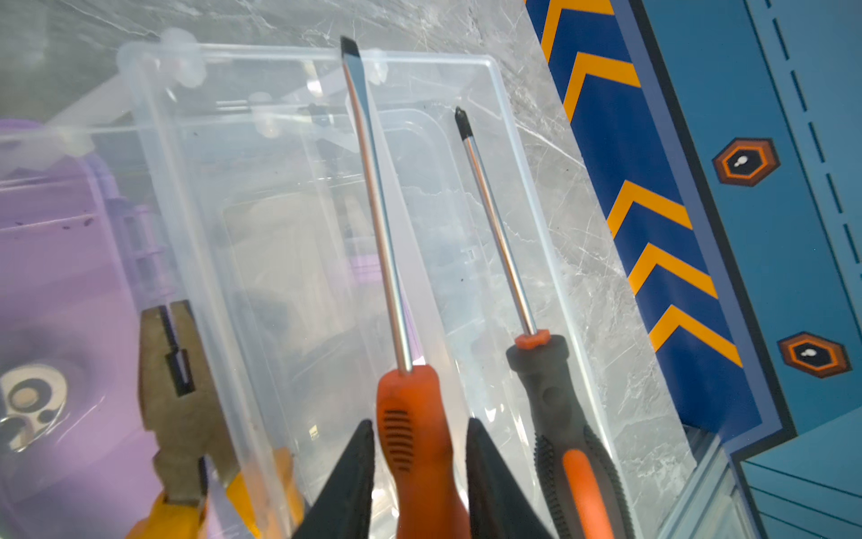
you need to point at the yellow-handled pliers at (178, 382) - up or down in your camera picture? Go up to aim at the yellow-handled pliers at (178, 382).
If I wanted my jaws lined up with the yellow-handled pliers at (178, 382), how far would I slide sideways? 7.9 cm to the left, approximately.
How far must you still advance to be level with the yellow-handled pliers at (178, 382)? Around 1.2 cm to go.
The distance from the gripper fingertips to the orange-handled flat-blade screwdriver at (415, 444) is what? 1.0 cm from the fingertips.
